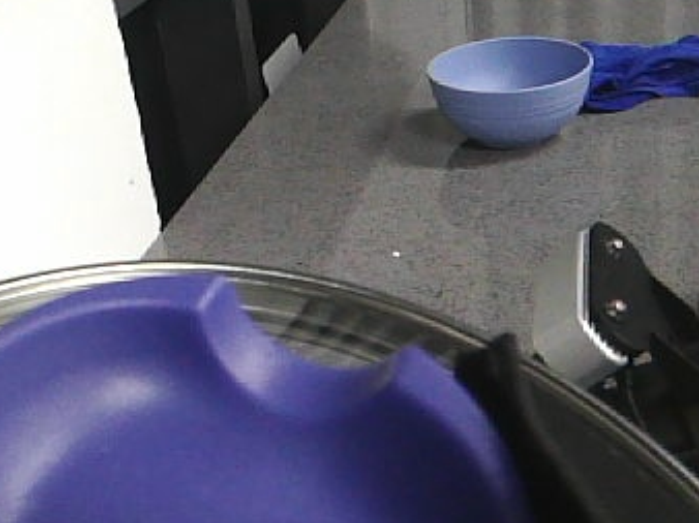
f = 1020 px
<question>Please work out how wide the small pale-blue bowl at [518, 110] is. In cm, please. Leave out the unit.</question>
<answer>13.1</answer>
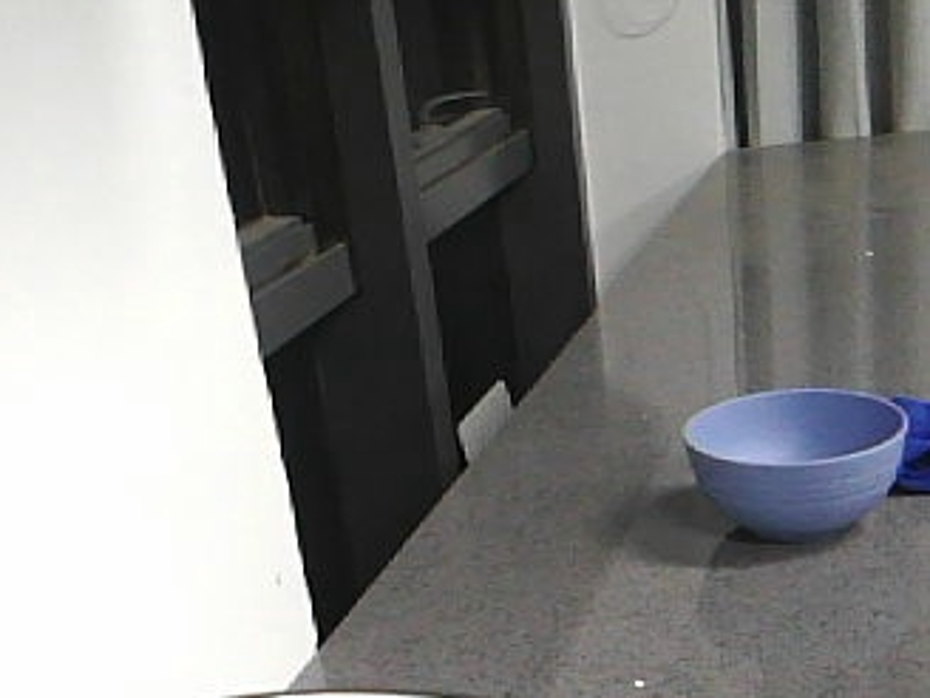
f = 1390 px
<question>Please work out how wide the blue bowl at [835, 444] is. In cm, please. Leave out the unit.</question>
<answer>13.1</answer>
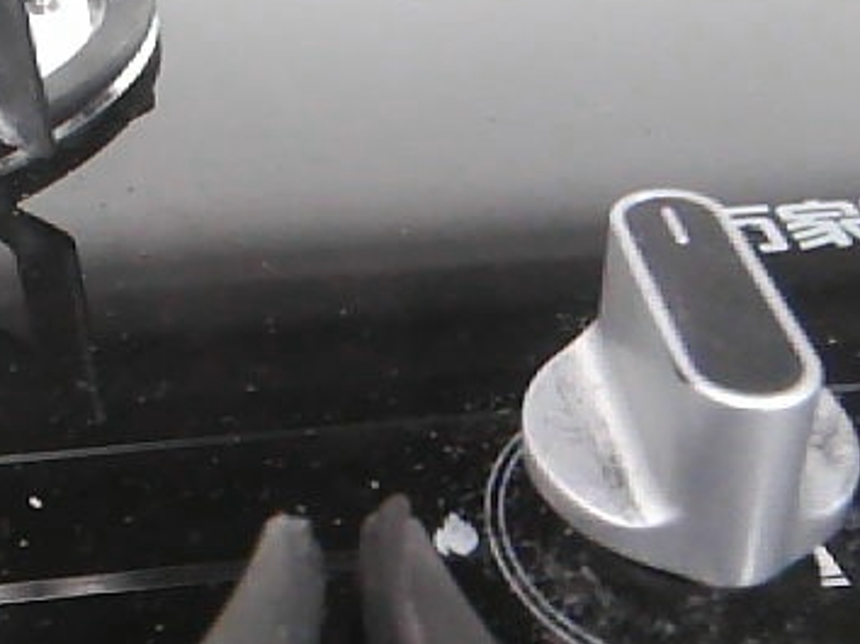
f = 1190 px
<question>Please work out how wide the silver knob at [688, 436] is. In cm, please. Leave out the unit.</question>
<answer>4.0</answer>
